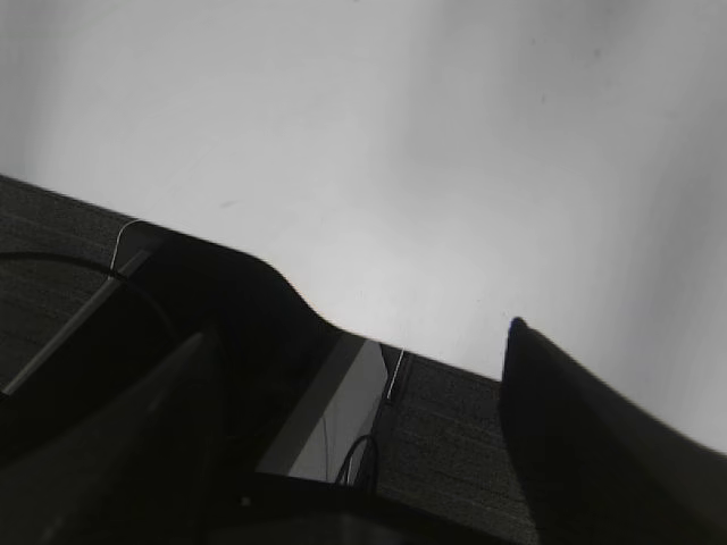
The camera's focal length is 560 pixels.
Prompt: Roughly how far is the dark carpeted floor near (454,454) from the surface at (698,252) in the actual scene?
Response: The direct distance between the dark carpeted floor near (454,454) and the surface at (698,252) works out to 1035mm.

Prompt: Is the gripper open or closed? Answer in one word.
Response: Open

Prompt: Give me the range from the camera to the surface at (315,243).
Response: The estimated depth of the surface at (315,243) from the camera is 304mm.

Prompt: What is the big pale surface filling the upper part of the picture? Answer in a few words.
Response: A white tabletop

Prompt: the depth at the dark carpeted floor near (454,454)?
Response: The estimated depth of the dark carpeted floor near (454,454) from the camera is 1212mm.

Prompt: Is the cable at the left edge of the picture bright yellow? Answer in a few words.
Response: No, it's black.

